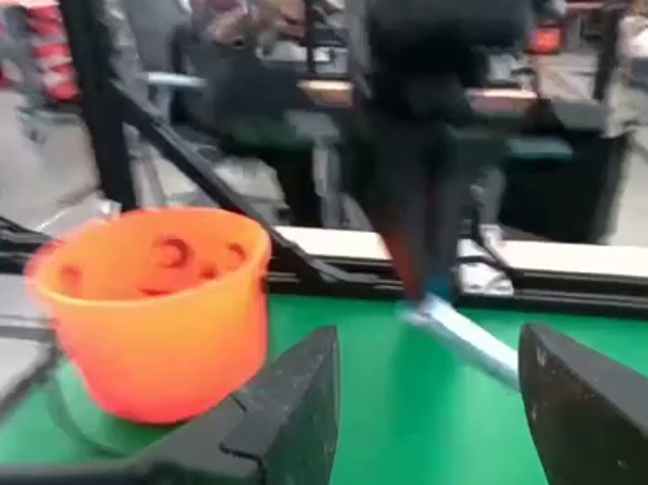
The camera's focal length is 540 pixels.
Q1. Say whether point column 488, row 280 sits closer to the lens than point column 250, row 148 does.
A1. No

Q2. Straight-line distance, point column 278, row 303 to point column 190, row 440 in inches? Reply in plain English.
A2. Close to 22.3 inches.

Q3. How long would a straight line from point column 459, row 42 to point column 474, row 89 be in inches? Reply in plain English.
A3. I get 1.6 inches.

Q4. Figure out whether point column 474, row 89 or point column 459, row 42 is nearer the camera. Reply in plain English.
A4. Looks like point column 459, row 42.

